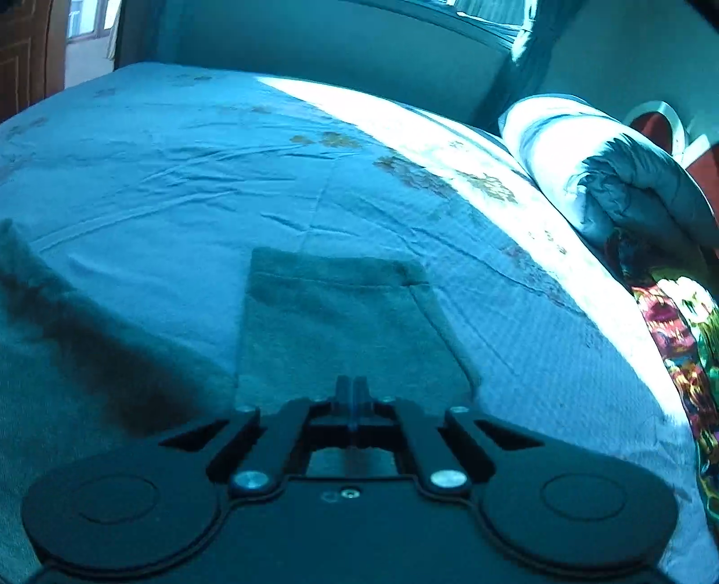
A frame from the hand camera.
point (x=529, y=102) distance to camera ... 0.744 m.
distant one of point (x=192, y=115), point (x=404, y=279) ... Point (x=192, y=115).
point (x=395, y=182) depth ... 0.420 m.
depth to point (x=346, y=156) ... 0.450 m.
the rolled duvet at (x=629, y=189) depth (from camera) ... 0.461 m.
